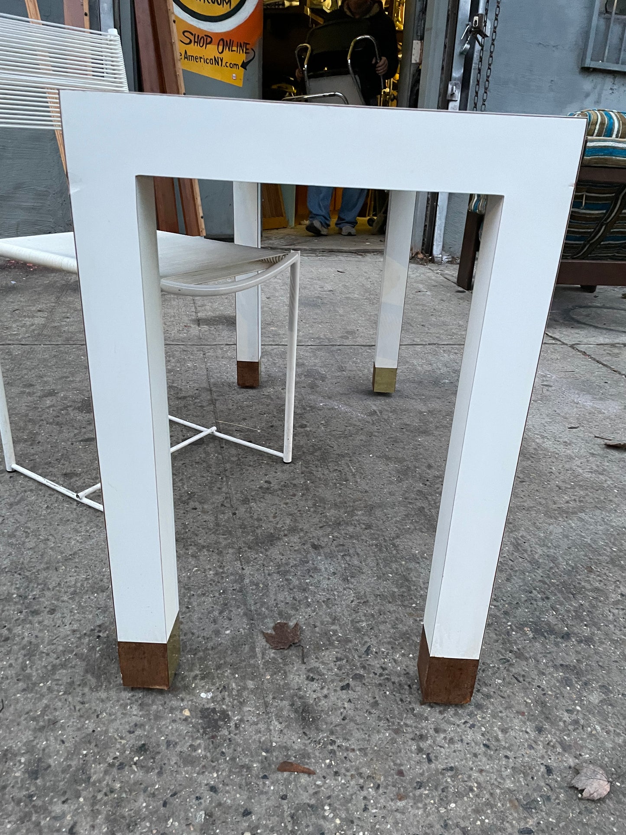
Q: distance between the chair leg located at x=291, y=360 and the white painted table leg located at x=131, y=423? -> Approximately 55 cm
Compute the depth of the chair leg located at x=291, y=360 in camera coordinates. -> Approximately 167 cm
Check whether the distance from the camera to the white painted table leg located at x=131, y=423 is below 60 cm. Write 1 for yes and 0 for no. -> 0
